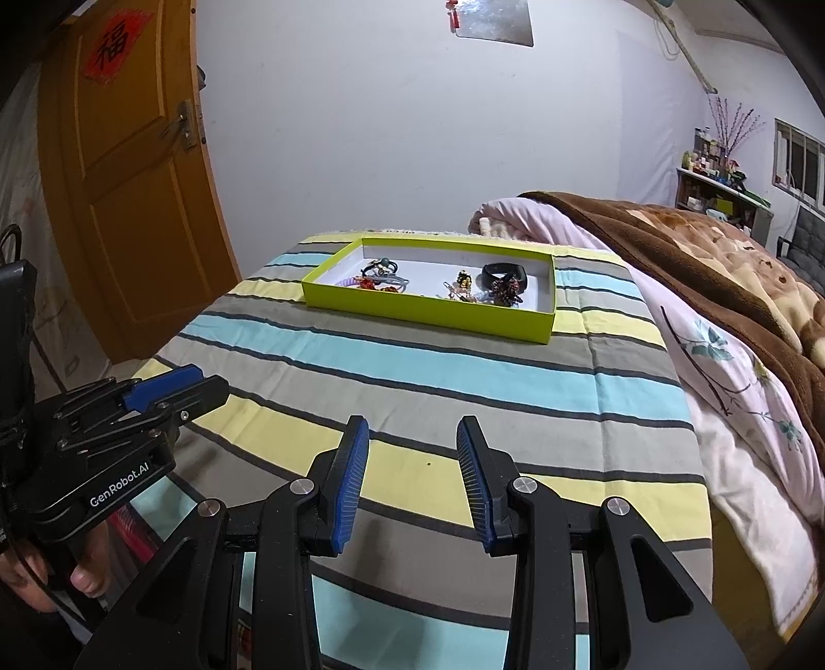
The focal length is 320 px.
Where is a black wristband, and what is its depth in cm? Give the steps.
Location: (488, 278)
Endpoints: (481, 273), (527, 279)
Apparent span = √((527 - 481)² + (279 - 273)²) = 46 px
True span ≈ 5.5 cm
Depth = focal length · true span / apparent span = 320 · 5.5 / 46 = 38.3 cm
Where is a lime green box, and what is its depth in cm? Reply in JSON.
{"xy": [431, 261], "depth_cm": 44.0}
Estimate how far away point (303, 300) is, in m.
0.39
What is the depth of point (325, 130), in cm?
106.4
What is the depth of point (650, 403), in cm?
20.8
